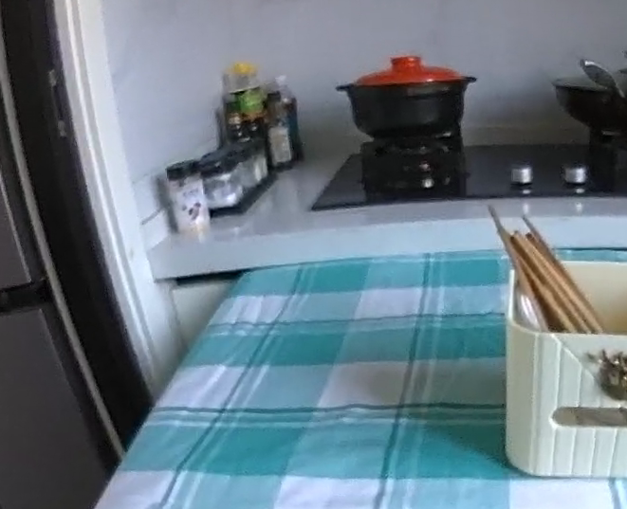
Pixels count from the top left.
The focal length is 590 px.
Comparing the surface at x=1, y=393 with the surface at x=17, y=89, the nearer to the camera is the surface at x=17, y=89.
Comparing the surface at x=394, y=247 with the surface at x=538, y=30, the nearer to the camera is the surface at x=394, y=247.
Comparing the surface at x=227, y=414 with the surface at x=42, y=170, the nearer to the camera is the surface at x=227, y=414.
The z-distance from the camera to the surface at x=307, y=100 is one hundred thirty-five centimetres.
